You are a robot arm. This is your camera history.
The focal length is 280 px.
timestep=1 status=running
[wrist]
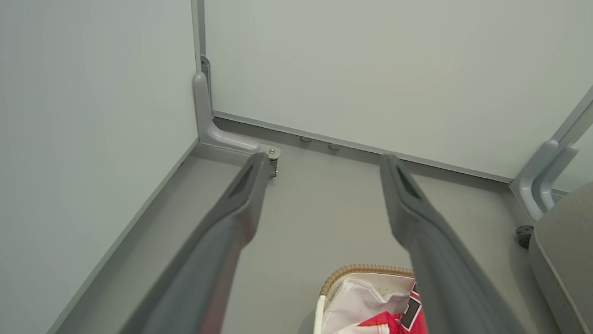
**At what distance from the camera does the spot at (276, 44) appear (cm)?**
65.3 cm

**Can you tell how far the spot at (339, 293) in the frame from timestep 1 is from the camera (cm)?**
43.7 cm

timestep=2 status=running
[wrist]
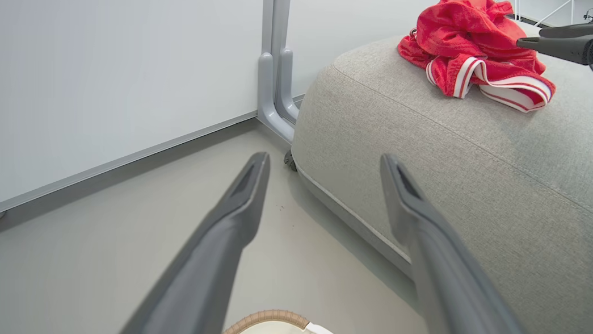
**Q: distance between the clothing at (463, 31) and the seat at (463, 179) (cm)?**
19.7 cm

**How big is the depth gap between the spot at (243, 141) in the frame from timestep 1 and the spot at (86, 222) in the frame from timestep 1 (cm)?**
30.8 cm

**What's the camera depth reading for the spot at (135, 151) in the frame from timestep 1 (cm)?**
48.0 cm

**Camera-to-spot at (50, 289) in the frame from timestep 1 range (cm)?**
37.1 cm

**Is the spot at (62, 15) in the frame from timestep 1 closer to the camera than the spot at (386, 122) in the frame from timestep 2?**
yep

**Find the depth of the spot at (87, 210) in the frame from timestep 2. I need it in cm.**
56.2 cm

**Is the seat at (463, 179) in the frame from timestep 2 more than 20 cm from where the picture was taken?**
yep

